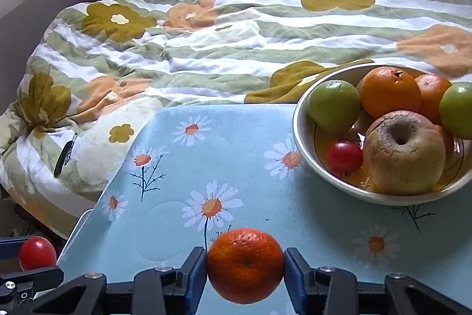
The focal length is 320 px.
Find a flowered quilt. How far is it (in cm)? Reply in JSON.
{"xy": [239, 40], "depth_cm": 91.0}
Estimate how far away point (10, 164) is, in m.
0.838
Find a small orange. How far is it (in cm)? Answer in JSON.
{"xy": [246, 265], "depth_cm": 12.7}
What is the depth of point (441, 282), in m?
0.205
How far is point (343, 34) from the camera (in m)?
0.798
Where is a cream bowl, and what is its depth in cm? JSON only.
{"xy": [321, 169], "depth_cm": 26.1}
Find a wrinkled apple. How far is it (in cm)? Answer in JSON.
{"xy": [404, 156], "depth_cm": 21.6}
